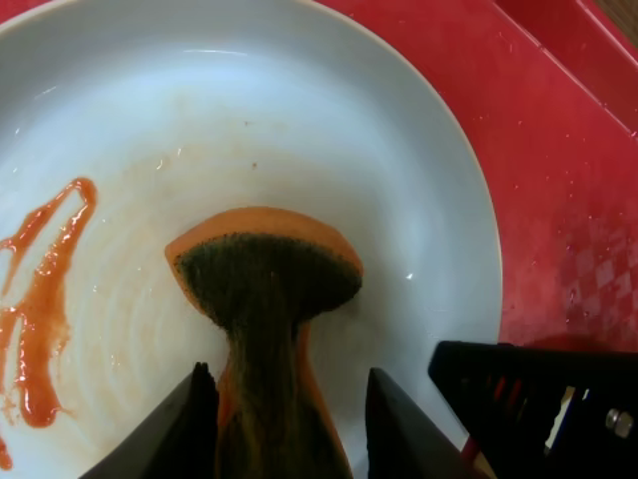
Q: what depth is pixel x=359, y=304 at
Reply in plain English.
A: Pixel x=359, y=304 lies at roughly 153mm from the camera.
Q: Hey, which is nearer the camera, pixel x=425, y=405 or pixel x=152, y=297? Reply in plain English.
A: Of pixel x=425, y=405 and pixel x=152, y=297, the lower depth value goes to pixel x=152, y=297.
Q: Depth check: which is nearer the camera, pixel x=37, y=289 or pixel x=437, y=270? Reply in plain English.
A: Of pixel x=37, y=289 and pixel x=437, y=270, the camera is closer to pixel x=37, y=289.
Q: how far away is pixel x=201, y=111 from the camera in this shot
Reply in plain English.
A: Relative to the camera, pixel x=201, y=111 sits at a depth of 123mm.
